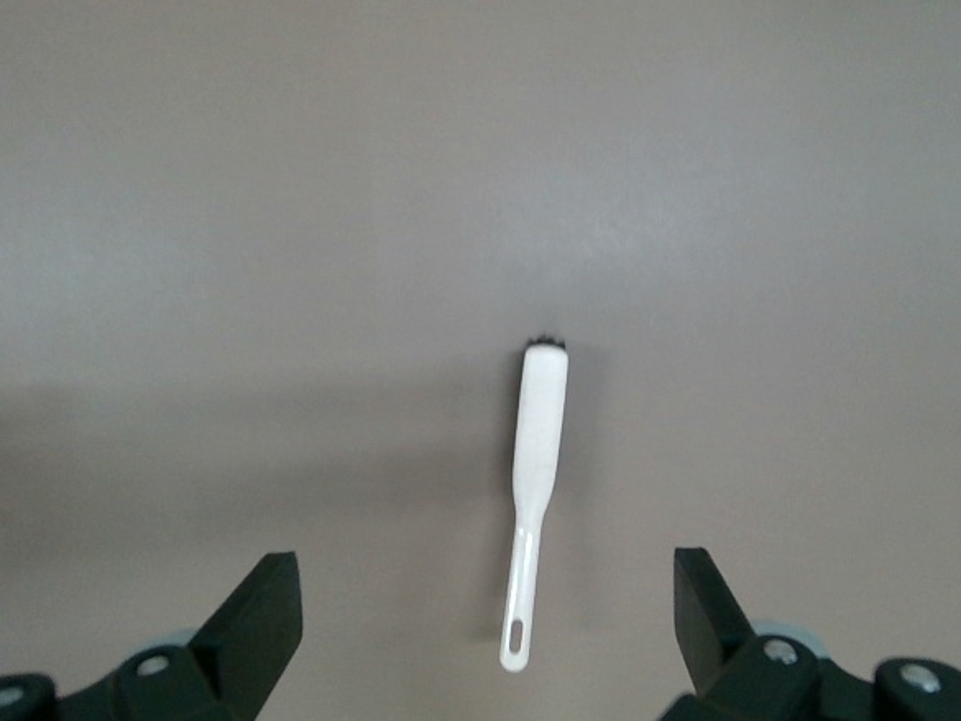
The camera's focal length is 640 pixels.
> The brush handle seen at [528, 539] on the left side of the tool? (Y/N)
N.
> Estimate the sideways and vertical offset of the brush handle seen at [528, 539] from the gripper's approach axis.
Right by 13 mm, down by 168 mm.
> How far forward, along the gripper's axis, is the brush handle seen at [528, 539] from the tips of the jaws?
374 mm.
